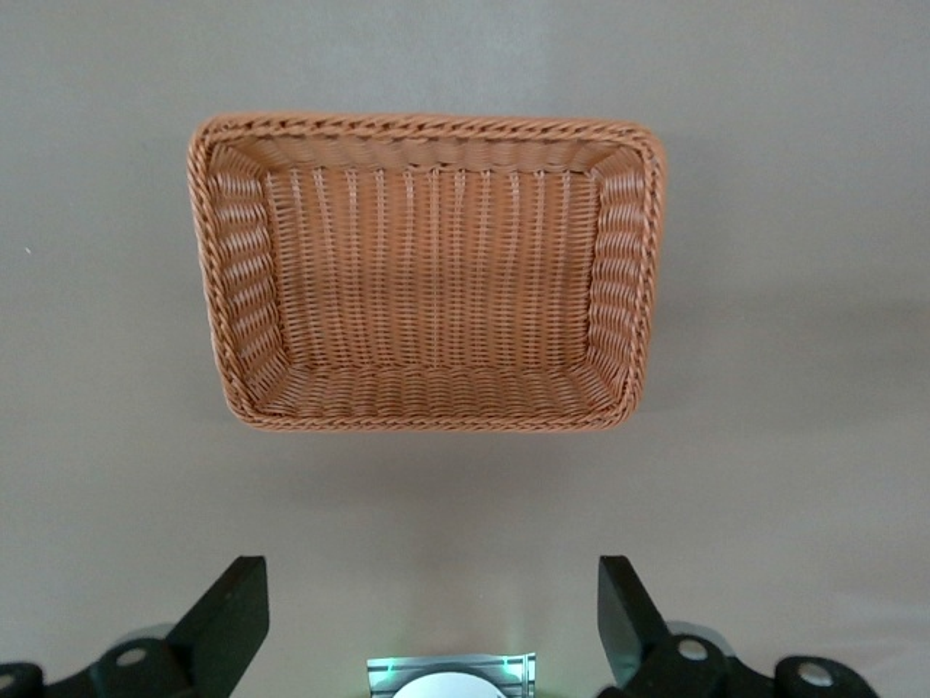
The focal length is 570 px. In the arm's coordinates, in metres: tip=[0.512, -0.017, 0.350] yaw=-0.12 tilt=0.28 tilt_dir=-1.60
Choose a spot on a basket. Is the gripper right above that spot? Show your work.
Basket: at (429, 271)
Spot straight below the gripper: (445, 282)
Offset right in the image: about -0.013 m
Offset up in the image: about 0.009 m
Image right, in the arm's axes = (cos(yaw), sin(yaw)) = (cos(-0.12), sin(-0.12)) = (0.993, -0.120)
Image up, in the arm's axes = (-sin(yaw), cos(yaw)) = (0.120, 0.993)
Move = offset right * image right + offset up * image up = -0.013 * (0.993, -0.120) + 0.009 * (0.120, 0.993) = (-0.012, 0.010) m
Goal = tip + move = (0.512, -0.017) + (-0.012, 0.010) = (0.500, -0.007) m
Length of the move = sqrt((-0.012)^2 + 0.010^2) = 0.016 m
Lined up (within 0.02 m)? 0.016 < 0.02, so yes
